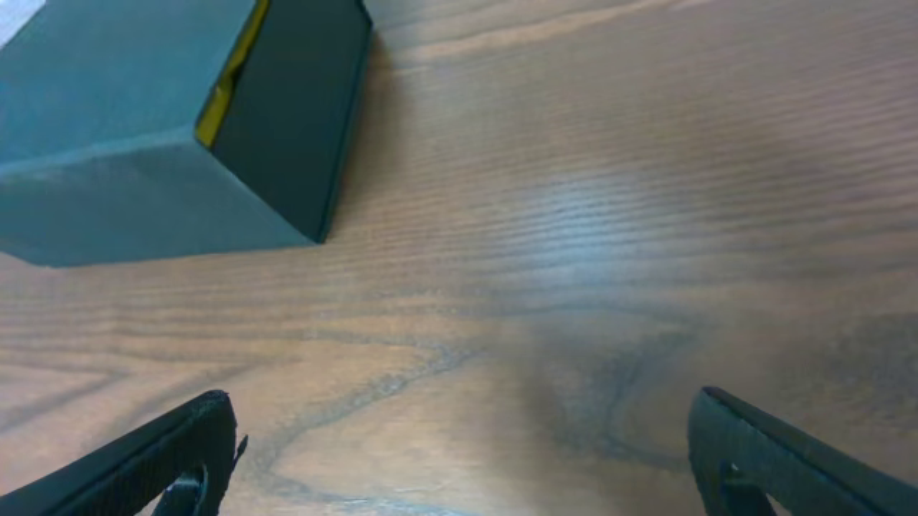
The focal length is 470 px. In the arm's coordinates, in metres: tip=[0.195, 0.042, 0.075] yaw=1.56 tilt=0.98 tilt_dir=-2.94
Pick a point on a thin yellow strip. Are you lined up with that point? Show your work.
Thin yellow strip: at (214, 119)
Where the gripper would land if lowered straight down: (529, 468)
Gap right in the image: about -0.098 m
Gap up in the image: about 0.119 m
Image right, in the arm's axes = (cos(yaw), sin(yaw)) = (cos(1.56), sin(1.56)) = (0.011, 1.000)
Image up, in the arm's axes = (-sin(yaw), cos(yaw)) = (-1.000, 0.011)
Move = gap right * image right + gap up * image up = -0.098 * (0.011, 1.000) + 0.119 * (-1.000, 0.011) = (-0.120, -0.097) m
Goal = tip + move = (0.195, 0.042) + (-0.120, -0.097) = (0.075, -0.055) m
Length of the move = sqrt((-0.120)^2 + (-0.097)^2) = 0.154 m
Lined up (within 0.02 m)? 0.154 >= 0.02, so no
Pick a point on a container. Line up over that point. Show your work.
Container: at (145, 131)
Where the gripper would land if lowered straight down: (529, 468)
Gap right in the image: about -0.124 m
Gap up in the image: about 0.114 m
Image right, in the arm's axes = (cos(yaw), sin(yaw)) = (cos(1.56), sin(1.56)) = (0.011, 1.000)
Image up, in the arm's axes = (-sin(yaw), cos(yaw)) = (-1.000, 0.011)
Move = gap right * image right + gap up * image up = -0.124 * (0.011, 1.000) + 0.114 * (-1.000, 0.011) = (-0.115, -0.123) m
Goal = tip + move = (0.195, 0.042) + (-0.115, -0.123) = (0.080, -0.081) m
Length of the move = sqrt((-0.115)^2 + (-0.123)^2) = 0.168 m
Lined up before the move (within 0.02 m)? 0.168 >= 0.02, so no
